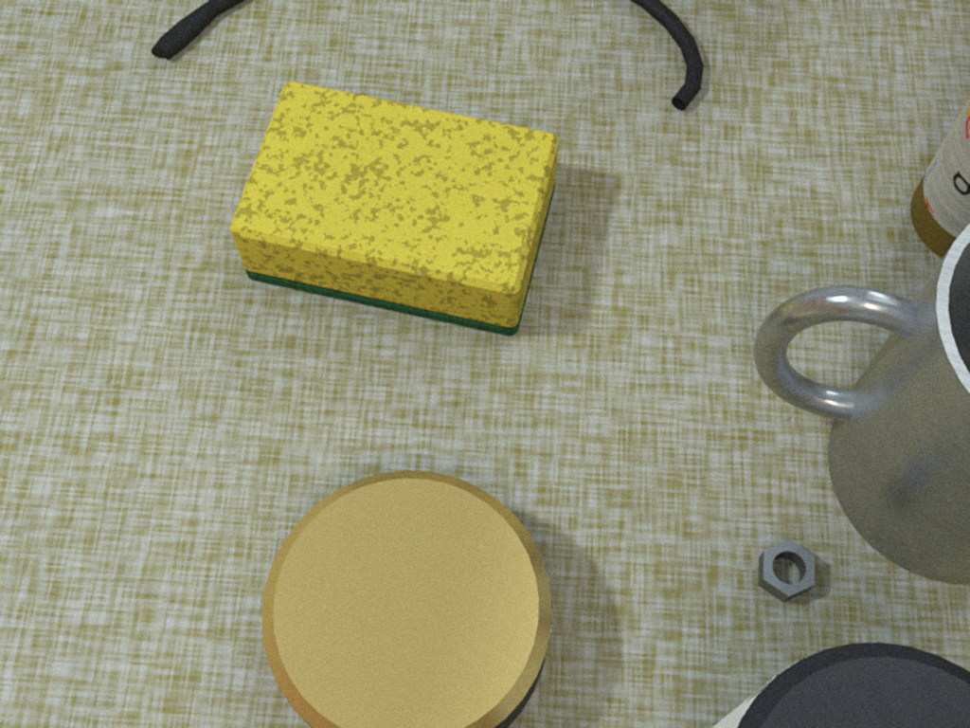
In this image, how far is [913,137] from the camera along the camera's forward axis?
0.458 m

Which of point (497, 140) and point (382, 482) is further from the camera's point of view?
point (497, 140)

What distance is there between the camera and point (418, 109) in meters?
0.422

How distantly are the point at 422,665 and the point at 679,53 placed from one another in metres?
0.263

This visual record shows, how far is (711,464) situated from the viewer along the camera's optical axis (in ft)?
1.326

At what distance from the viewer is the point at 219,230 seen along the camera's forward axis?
17.40 inches

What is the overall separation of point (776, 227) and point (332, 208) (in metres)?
0.162

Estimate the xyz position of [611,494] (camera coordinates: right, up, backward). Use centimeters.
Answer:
(4.2, -4.3, -40.0)

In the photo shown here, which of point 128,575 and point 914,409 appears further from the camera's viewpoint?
point 128,575

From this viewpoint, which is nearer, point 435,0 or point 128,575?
point 128,575

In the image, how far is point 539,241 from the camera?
1.423 feet

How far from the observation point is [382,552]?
0.356 metres

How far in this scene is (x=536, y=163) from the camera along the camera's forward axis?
0.412 meters

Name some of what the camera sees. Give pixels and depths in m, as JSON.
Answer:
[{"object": "mug", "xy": [894, 413], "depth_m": 0.340}, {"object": "sponge", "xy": [397, 207], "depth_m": 0.405}]

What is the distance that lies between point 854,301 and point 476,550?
0.128 m

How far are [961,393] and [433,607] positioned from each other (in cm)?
15.6

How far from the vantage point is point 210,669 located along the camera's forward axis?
377 millimetres

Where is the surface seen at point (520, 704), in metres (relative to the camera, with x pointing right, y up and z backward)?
(0.010, -0.098, -0.348)
